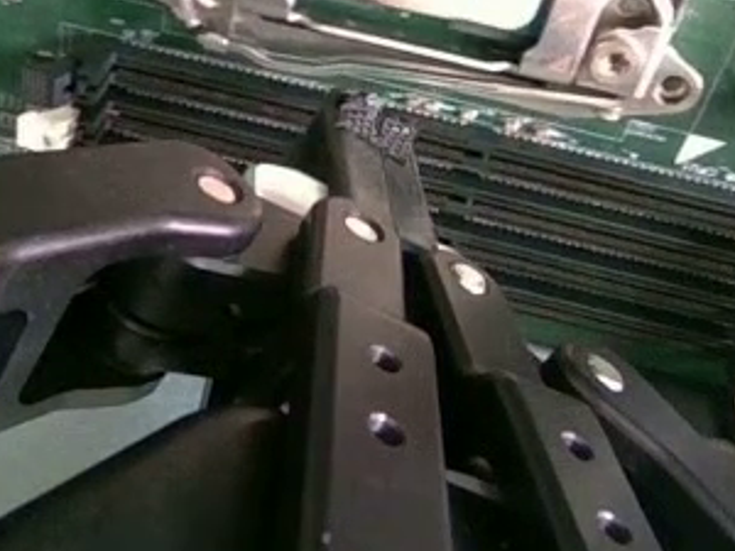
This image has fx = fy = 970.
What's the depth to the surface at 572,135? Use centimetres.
~18.0 cm
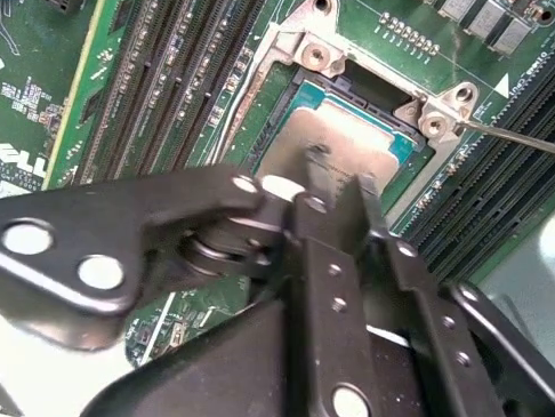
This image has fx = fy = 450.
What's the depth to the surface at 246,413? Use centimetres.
~6.2 cm
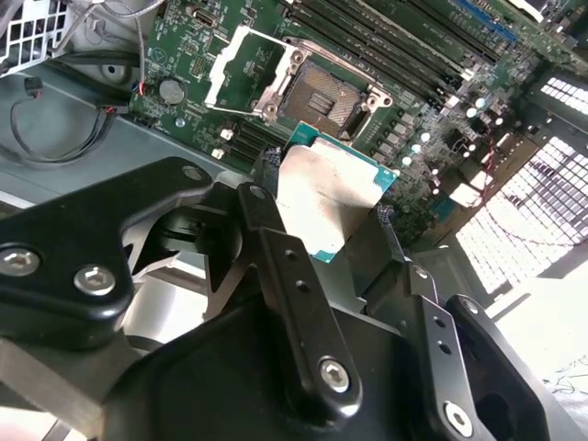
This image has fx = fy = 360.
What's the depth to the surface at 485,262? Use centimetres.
~29.0 cm
